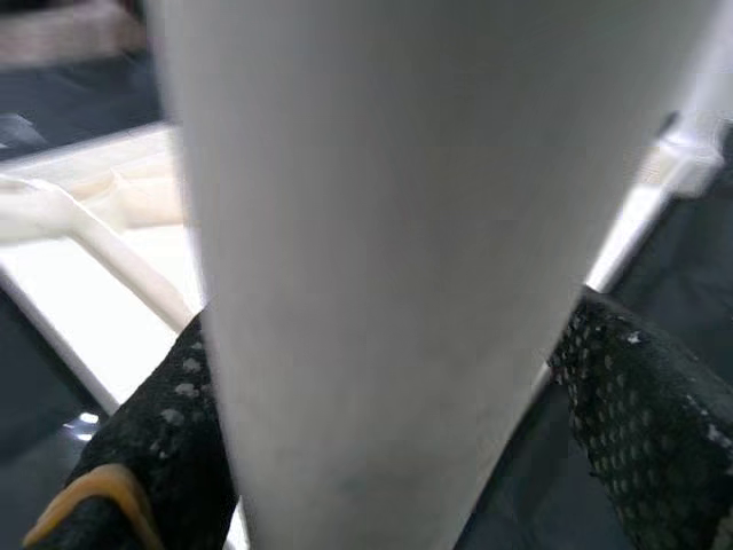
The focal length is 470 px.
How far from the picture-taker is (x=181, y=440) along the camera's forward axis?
0.190 feet

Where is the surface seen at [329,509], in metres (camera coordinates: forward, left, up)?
(0.061, 0.005, -0.032)

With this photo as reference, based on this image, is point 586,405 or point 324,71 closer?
point 324,71

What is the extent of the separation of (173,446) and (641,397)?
0.06 metres

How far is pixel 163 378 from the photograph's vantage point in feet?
0.21

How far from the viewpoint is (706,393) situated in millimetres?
60

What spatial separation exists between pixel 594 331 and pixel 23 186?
0.33 meters

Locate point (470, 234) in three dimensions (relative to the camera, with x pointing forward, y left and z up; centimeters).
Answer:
(5.6, -1.2, 0.4)

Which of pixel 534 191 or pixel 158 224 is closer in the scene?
pixel 534 191

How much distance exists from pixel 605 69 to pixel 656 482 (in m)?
0.05

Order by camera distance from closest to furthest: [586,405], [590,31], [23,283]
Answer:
[590,31] → [586,405] → [23,283]

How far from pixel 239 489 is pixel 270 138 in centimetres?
4.9

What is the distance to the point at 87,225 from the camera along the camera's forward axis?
28.0 cm

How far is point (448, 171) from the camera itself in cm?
5.4

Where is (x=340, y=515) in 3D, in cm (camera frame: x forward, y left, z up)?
(6.1, 0.4, -3.2)

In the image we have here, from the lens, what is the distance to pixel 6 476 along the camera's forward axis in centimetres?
18.3

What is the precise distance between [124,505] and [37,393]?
20.3cm

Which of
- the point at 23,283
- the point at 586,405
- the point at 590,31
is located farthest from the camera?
the point at 23,283

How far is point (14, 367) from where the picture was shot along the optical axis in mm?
220

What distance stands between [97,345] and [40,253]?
0.09 metres

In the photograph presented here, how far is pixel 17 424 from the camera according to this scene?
19.9 centimetres

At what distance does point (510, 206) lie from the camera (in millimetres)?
56

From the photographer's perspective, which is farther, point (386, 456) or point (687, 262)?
point (687, 262)
